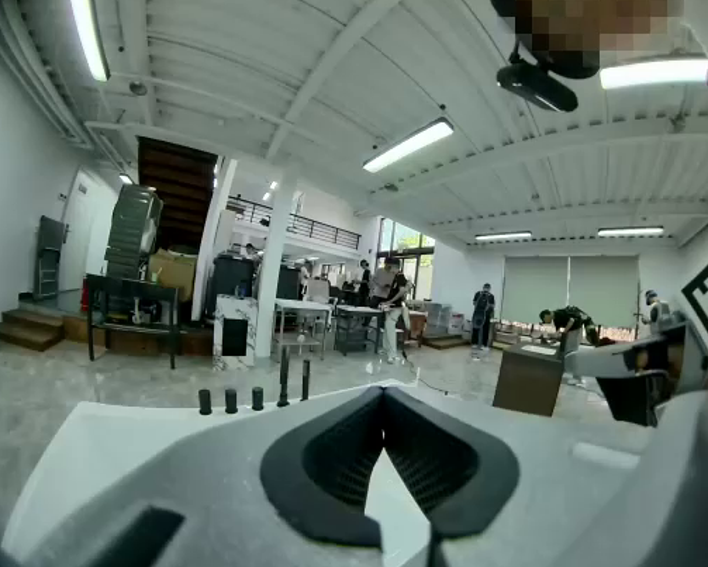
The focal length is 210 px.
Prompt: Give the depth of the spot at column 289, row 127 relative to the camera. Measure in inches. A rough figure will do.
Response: 78

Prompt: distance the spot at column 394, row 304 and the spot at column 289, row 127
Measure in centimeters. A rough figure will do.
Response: 278

